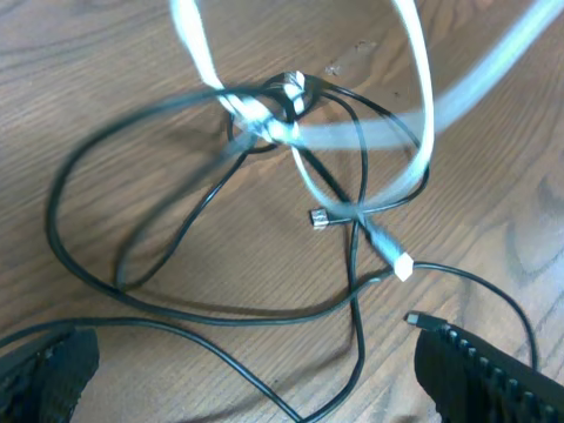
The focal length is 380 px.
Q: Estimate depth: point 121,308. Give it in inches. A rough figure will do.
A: 10
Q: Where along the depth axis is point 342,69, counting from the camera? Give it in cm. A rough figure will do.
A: 40
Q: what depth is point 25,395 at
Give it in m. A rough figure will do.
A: 0.07
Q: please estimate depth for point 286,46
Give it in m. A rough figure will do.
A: 0.40
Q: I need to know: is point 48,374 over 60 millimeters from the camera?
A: Yep
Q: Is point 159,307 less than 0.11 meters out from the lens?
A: Nope
